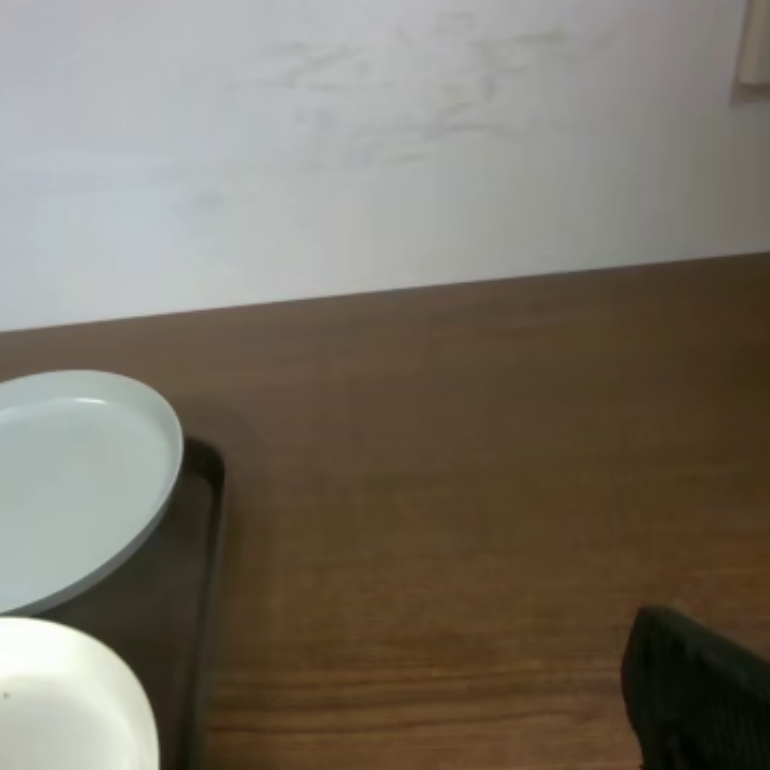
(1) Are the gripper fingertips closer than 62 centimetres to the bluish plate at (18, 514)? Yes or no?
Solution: Yes.
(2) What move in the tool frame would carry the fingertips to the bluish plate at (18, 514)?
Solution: Left 15.4 centimetres, down 15.8 centimetres, forward 25.1 centimetres.
